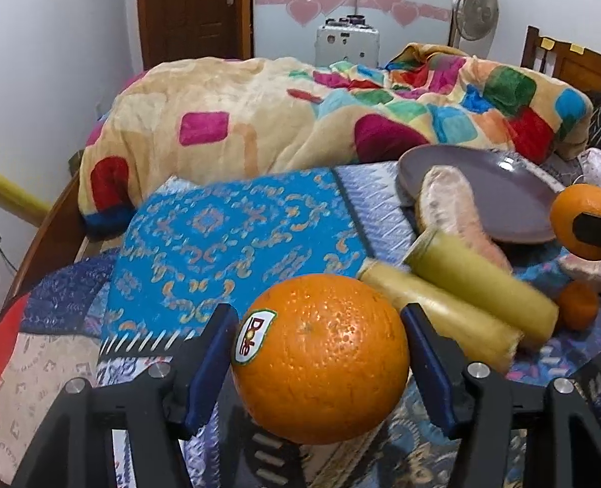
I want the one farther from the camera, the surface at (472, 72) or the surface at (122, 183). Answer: The surface at (472, 72)
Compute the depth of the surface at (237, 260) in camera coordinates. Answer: ~235 mm
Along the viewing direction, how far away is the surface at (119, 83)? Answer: ~1852 mm
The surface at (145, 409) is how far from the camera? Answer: ~59 mm
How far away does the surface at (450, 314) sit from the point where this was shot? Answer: ~150 mm
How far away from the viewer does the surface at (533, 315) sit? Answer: ~144 mm
